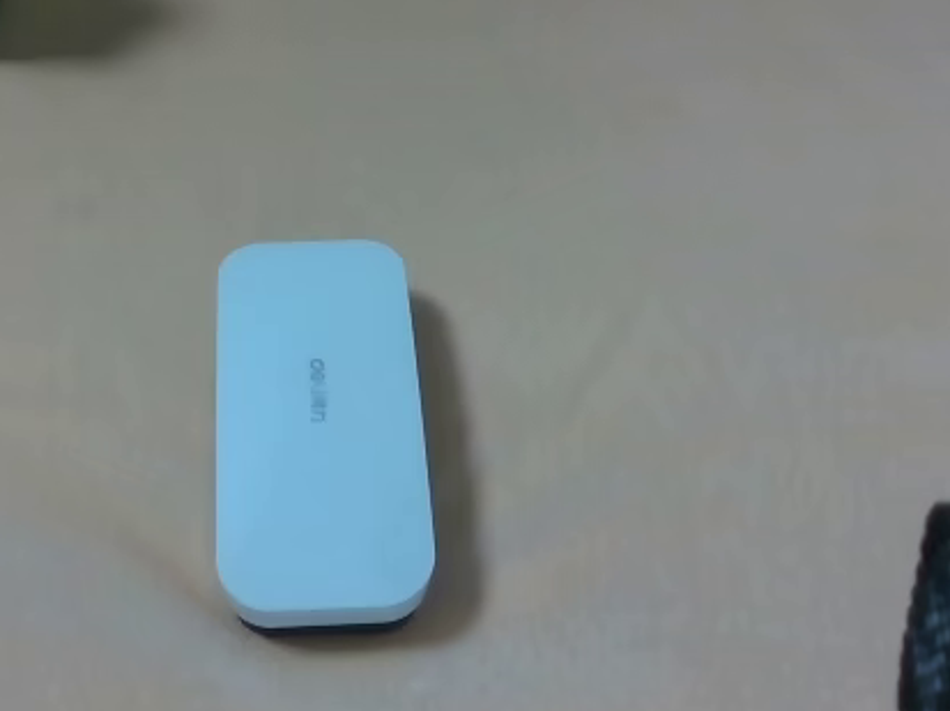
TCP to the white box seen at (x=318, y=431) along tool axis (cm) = 23.8
